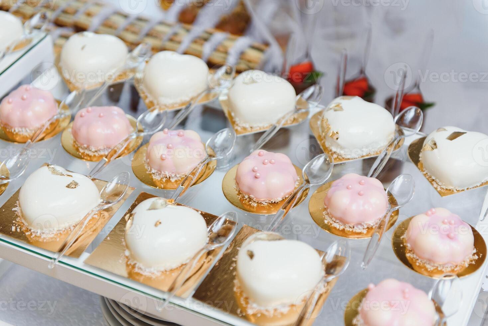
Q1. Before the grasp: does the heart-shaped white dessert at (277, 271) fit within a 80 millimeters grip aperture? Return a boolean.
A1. true

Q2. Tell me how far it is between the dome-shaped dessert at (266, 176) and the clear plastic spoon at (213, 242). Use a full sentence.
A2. Measured point to point, the dome-shaped dessert at (266, 176) and the clear plastic spoon at (213, 242) are 72 millimeters apart.

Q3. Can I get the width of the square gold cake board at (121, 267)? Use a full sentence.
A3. The span of the square gold cake board at (121, 267) from edge to edge is 80 millimeters.

